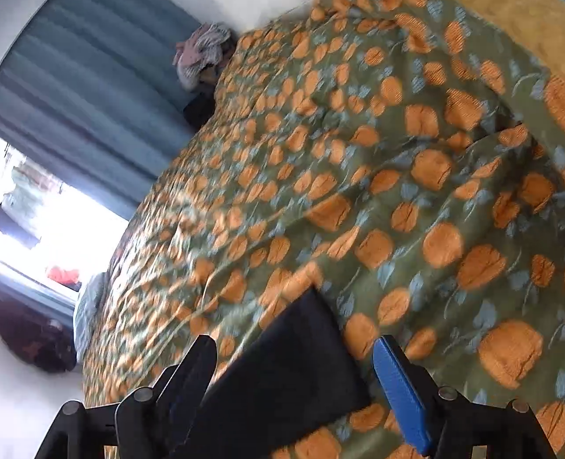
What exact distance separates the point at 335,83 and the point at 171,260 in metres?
0.534

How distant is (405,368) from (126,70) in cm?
230.2

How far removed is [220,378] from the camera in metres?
0.293

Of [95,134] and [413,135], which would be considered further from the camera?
[95,134]

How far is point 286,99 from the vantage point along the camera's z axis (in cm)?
50.6

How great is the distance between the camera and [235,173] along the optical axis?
1.839 ft

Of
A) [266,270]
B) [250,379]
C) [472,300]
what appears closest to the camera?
[472,300]

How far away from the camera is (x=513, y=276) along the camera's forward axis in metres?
0.144

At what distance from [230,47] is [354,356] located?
2033 mm

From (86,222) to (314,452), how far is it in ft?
9.255

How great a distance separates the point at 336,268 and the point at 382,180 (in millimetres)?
108

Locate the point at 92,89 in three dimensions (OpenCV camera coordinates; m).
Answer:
(-1.359, -1.070, 1.409)

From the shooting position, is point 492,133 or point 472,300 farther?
point 492,133

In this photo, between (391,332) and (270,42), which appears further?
(270,42)

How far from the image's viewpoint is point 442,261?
182 millimetres

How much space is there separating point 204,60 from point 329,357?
1893 millimetres

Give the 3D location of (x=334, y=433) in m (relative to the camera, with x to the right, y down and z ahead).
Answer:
(0.043, 0.168, 0.177)

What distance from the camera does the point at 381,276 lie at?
0.723ft

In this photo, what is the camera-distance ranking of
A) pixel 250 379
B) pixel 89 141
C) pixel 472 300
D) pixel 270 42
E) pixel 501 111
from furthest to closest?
pixel 89 141
pixel 270 42
pixel 250 379
pixel 501 111
pixel 472 300

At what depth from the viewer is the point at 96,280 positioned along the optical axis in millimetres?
1169

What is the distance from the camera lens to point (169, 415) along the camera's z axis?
6.2 centimetres

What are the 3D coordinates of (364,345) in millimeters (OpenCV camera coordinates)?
(67, 93, 199)

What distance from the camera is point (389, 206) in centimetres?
25.6
